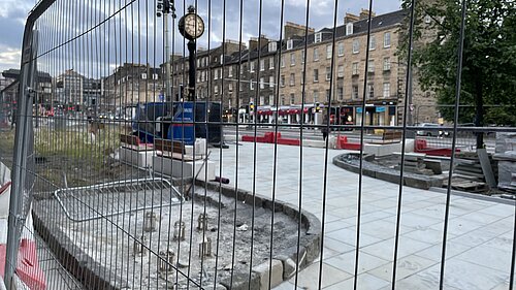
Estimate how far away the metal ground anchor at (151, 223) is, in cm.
510.7
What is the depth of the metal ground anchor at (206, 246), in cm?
377.8
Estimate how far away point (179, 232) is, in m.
4.52
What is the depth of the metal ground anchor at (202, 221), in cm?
491.6
